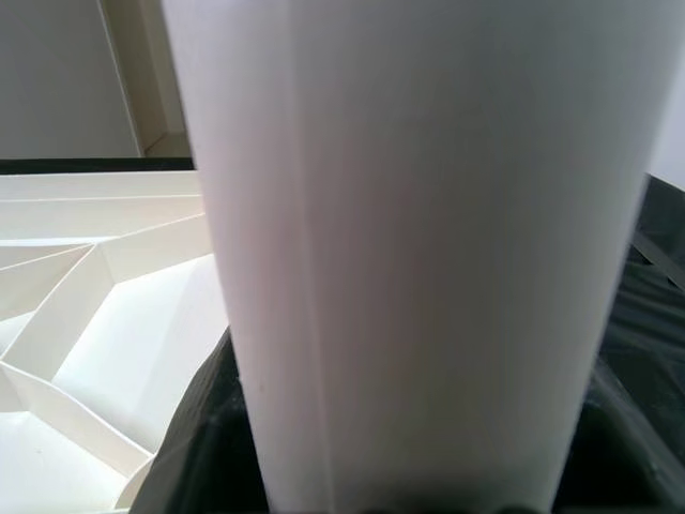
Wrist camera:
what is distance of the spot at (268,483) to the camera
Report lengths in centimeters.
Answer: 6.2 centimeters
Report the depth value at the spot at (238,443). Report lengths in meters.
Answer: 0.060 meters
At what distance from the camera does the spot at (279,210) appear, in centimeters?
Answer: 4.6 centimeters
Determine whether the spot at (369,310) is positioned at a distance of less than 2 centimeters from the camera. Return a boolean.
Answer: false
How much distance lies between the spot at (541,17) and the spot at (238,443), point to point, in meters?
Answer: 0.061 meters
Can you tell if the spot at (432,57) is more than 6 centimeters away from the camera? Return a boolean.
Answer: false
